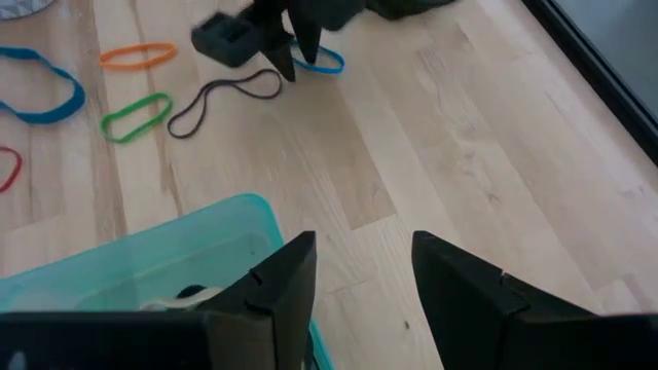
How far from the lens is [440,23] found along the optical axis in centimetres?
42.2

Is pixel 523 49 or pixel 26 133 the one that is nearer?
pixel 26 133

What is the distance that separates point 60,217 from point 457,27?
0.48 meters

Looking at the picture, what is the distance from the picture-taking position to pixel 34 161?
303 mm

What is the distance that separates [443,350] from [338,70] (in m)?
0.34

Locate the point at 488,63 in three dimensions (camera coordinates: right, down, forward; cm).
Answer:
(19.2, -15.1, 40.1)

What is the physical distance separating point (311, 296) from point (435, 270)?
0.04 meters

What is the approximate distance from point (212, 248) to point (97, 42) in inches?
10.86

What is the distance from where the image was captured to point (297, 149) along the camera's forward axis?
13.05 inches

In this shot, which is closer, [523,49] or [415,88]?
[415,88]

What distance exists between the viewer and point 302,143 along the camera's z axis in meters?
0.34

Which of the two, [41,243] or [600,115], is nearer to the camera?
[41,243]

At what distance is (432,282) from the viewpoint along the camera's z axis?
0.290 feet

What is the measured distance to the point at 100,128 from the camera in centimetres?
32.2

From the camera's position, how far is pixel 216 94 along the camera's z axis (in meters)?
0.35

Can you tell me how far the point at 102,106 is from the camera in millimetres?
332

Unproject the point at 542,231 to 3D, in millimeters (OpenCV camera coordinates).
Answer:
(204, 43, 318)

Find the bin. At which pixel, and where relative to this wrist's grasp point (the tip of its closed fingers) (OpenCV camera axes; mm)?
(134, 256), offset (-163, 35, 146)
